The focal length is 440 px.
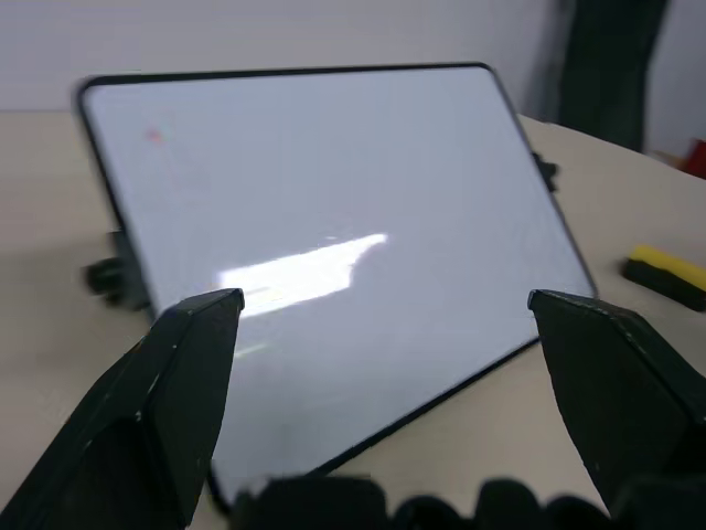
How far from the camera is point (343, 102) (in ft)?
0.807

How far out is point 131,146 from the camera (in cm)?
18.4

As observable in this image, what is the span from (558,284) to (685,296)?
12.8 cm

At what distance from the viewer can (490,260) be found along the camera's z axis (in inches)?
10.51

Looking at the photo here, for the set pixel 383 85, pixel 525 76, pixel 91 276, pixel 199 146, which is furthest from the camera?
pixel 525 76

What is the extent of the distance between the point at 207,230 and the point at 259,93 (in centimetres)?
8.0

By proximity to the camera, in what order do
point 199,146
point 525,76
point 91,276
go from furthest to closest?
1. point 525,76
2. point 199,146
3. point 91,276

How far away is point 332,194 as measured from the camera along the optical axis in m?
0.226

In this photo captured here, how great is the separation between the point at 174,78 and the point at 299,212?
0.276 feet

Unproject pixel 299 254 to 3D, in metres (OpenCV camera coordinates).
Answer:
(-0.025, -0.006, 0.207)

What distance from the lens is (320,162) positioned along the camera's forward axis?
22.7 centimetres

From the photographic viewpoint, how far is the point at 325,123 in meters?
0.236

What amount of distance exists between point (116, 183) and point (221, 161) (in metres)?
0.046

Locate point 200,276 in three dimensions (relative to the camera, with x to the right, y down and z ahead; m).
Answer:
(-0.064, 0.004, 0.182)

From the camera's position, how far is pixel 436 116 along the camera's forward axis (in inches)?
11.04

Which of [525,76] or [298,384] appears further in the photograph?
[525,76]

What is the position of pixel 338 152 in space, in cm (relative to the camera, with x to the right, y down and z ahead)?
(-0.8, -6.2, 23.5)

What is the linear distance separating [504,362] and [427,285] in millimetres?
65

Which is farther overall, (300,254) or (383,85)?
(383,85)

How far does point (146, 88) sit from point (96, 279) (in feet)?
0.299

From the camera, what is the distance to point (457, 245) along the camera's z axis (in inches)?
10.14

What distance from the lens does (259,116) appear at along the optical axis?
21.7cm

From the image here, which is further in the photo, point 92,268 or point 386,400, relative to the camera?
point 386,400
